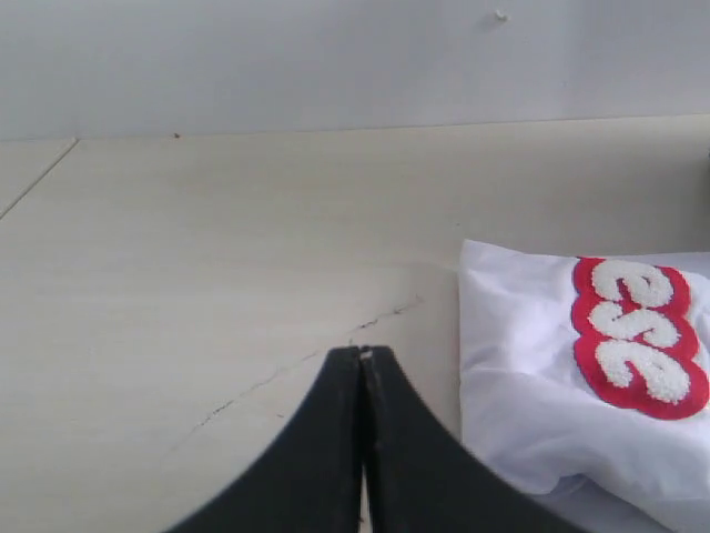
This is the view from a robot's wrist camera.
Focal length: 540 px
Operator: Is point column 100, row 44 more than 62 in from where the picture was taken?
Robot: no
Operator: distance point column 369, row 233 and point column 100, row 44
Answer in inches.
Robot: 15.9 in
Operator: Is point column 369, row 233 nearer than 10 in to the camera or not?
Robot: no
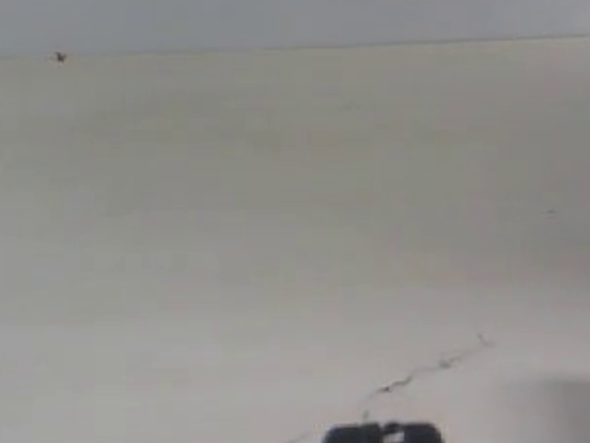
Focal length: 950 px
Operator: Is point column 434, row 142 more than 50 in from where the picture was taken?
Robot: no
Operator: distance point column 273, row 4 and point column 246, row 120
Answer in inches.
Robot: 4.5 in
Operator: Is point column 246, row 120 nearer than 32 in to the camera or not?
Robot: yes
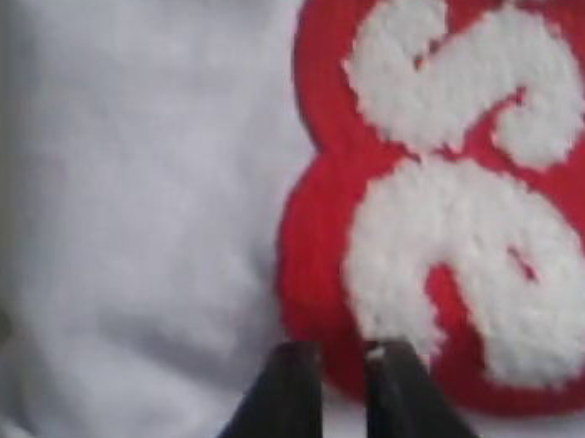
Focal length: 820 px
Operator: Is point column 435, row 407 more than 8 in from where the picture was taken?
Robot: no
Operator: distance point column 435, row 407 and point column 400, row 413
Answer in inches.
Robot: 0.2 in
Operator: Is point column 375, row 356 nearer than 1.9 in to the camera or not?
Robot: no
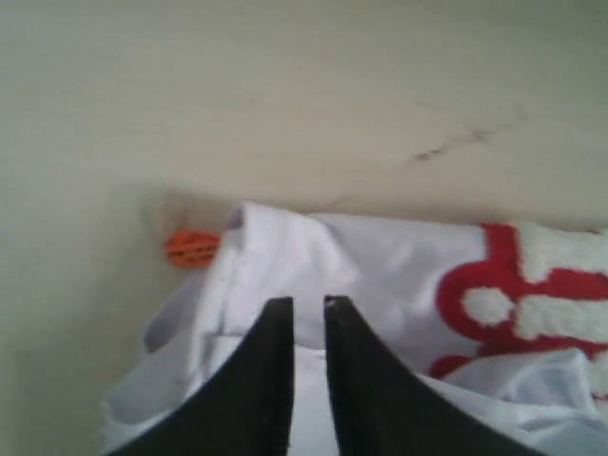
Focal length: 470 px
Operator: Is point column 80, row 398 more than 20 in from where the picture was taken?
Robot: no
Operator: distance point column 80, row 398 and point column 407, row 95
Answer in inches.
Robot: 8.9 in
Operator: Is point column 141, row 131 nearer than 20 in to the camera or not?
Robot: yes
